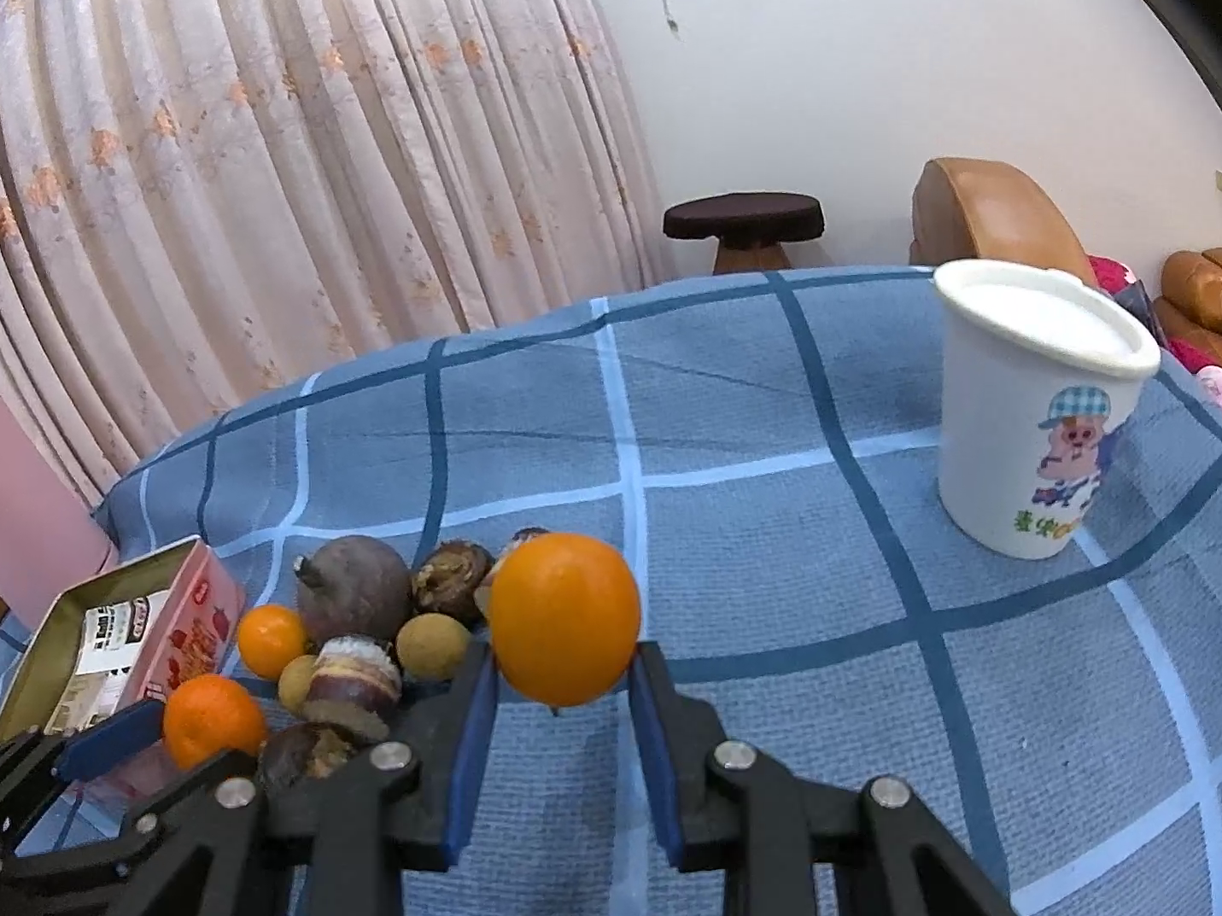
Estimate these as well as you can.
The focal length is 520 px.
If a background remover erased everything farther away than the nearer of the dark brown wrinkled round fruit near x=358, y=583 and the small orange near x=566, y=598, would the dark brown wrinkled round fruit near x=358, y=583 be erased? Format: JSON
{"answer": "yes"}
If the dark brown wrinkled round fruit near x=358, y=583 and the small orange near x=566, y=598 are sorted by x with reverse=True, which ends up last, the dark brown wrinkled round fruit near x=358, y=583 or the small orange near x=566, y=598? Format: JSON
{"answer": "the dark brown wrinkled round fruit"}
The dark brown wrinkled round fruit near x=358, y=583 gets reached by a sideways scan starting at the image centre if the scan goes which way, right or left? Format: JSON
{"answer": "left"}
